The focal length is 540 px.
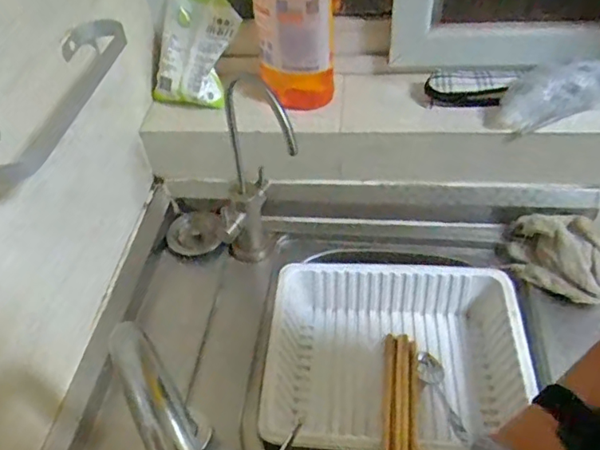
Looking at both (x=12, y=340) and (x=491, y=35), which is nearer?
(x=12, y=340)

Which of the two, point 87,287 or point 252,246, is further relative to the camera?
point 252,246

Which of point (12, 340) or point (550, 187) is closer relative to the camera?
point (12, 340)

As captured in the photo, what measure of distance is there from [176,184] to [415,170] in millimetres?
335

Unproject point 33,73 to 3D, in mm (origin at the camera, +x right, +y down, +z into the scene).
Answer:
(-243, -138, 481)

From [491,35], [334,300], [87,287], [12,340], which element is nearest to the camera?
[12,340]

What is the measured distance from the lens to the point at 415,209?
75.4 cm

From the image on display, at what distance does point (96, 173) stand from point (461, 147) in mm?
449

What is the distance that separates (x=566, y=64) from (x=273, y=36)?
35.1 centimetres

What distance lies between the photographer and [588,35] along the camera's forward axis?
670mm

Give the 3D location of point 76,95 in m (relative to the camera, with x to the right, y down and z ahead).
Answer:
(-0.225, -0.130, 0.531)

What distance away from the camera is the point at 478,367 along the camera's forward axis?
702 millimetres

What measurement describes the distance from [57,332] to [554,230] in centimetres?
58.8

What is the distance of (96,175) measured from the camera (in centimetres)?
62.1

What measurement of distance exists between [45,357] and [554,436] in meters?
0.445

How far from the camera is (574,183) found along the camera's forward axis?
707 millimetres

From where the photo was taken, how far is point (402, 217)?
0.761m

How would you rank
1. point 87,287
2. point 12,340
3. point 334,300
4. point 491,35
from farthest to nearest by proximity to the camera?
point 334,300 > point 491,35 > point 87,287 > point 12,340

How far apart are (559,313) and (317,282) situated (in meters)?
0.296

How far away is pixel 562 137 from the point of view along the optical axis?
2.181 ft

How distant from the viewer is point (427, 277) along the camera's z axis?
2.358 feet

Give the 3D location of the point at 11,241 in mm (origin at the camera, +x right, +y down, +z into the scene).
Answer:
(-254, 14, 463)

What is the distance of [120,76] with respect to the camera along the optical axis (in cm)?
68.1
